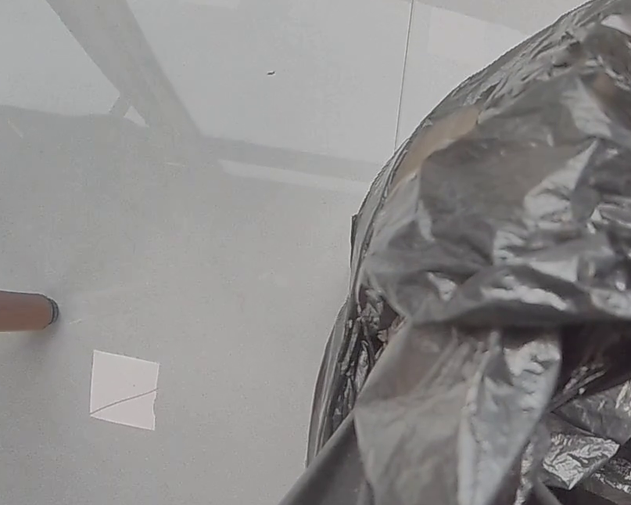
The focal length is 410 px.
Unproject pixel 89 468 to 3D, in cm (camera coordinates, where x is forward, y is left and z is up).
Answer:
(30.9, 19.0, -17.8)

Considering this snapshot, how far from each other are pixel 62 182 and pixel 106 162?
0.140 ft

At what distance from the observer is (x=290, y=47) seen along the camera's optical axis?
33.0 cm

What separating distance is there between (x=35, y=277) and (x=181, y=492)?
20.4 cm

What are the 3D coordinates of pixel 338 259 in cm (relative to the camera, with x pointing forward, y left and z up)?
(32.4, -1.8, -0.6)

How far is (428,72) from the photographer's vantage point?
1.099ft

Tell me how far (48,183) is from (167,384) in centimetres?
18.8

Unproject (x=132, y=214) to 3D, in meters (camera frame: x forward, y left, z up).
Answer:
(0.319, 0.146, 0.027)

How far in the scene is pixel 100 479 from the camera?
1.016 feet

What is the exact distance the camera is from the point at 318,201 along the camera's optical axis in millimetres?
325

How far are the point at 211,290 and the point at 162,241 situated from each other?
54 mm

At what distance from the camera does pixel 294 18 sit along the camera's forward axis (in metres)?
0.332

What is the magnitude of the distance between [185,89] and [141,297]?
0.556 feet

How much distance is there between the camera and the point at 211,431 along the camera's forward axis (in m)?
0.315

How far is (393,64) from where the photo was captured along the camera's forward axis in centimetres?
33.4

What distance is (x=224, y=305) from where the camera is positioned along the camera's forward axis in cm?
31.9

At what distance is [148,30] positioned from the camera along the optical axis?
12.83 inches

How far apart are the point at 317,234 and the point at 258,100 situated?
0.398ft
